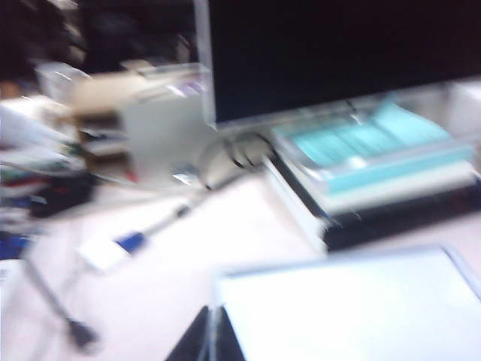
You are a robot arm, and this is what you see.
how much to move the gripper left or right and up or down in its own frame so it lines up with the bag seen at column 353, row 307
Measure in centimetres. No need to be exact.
Right 13 centimetres, down 24 centimetres
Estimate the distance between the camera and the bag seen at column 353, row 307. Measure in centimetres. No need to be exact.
About 40 centimetres
